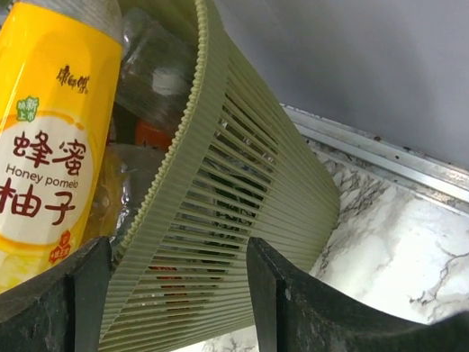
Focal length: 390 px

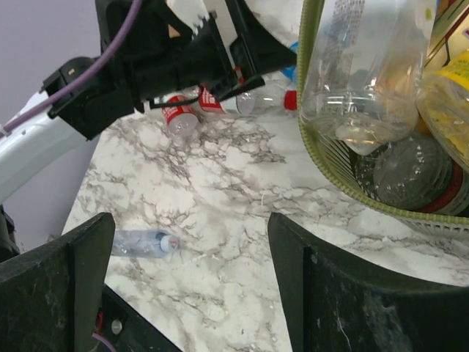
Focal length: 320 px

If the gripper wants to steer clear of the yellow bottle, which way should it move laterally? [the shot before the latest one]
right
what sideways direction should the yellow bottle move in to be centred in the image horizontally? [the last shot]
left
